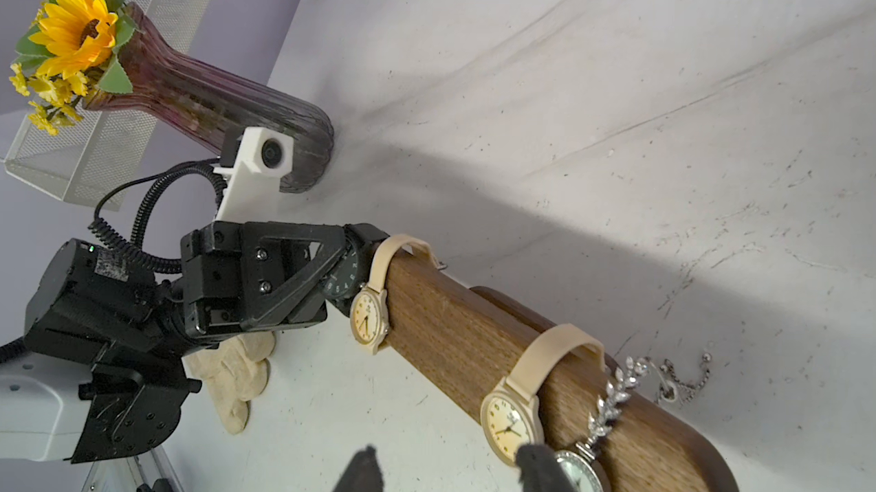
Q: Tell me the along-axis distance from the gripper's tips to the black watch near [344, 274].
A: 7.4 in
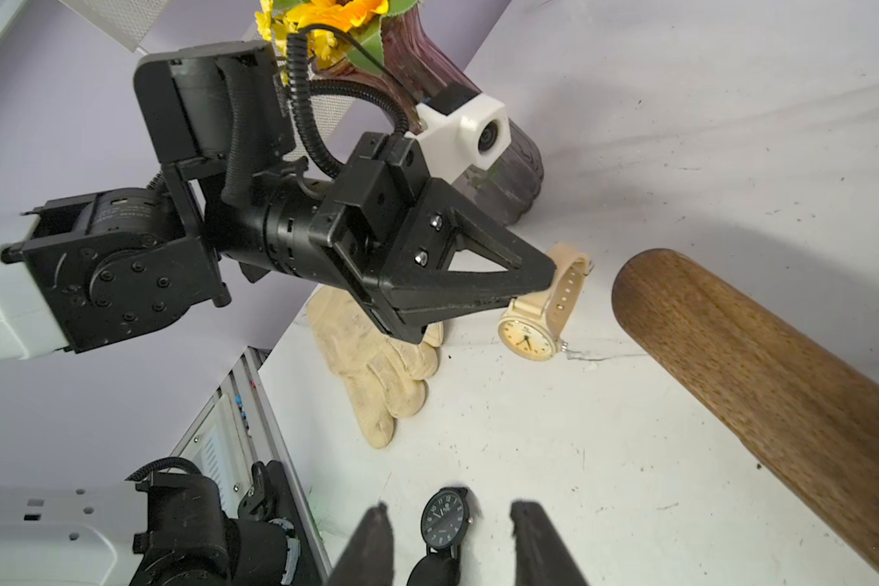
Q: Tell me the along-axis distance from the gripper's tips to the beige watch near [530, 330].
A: 4.4 in
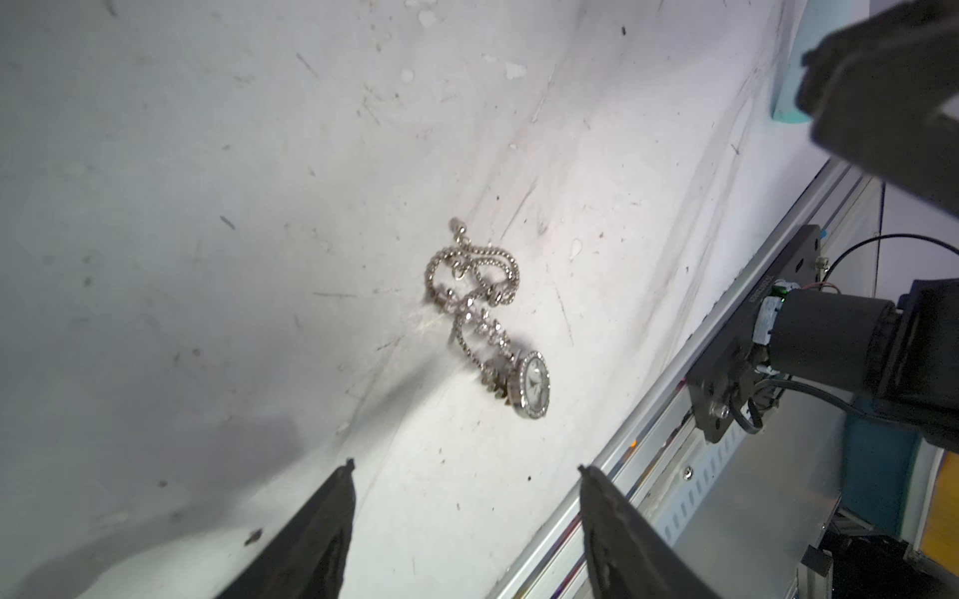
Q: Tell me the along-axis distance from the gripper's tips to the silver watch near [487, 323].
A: 2.2 in
